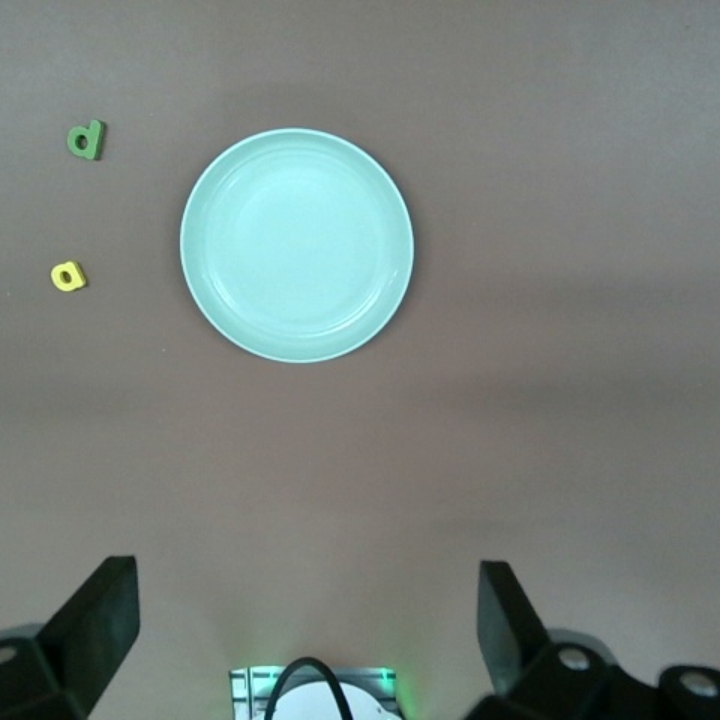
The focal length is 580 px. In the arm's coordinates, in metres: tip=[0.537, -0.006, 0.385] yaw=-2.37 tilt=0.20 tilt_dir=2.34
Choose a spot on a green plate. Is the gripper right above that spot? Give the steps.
Green plate: pixel (299, 243)
Where the gripper would land: (334, 298)
Error right in the image ≈ -0.030 m
Error up in the image ≈ 0.049 m
Image right, in the arm's axes = (cos(yaw), sin(yaw)) = (cos(-2.37), sin(-2.37)) = (-0.717, -0.697)
Image up, in the arm's axes = (-sin(yaw), cos(yaw)) = (0.697, -0.717)
Move = error right · image right + error up · image up = -0.030 · (-0.717, -0.697) + 0.049 · (0.697, -0.717) = (0.056, -0.014) m
Target = tip + move = (0.537, -0.006) + (0.056, -0.014) = (0.593, -0.020) m
Length of the move = √(0.056² + (-0.014)²) = 0.058 m
Lined up (within 0.02 m)? 0.058 ≥ 0.02, so no
